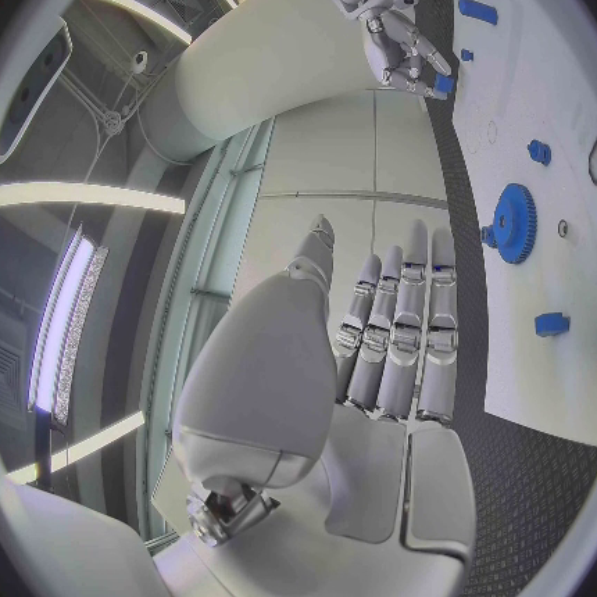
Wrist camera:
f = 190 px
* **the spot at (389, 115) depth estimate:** 103.7 centimetres
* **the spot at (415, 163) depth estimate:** 90.7 centimetres
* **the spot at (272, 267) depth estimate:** 117.3 centimetres
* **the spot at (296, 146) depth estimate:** 132.6 centimetres
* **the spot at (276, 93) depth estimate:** 115.3 centimetres
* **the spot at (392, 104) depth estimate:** 104.6 centimetres
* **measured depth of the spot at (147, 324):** 144.6 centimetres
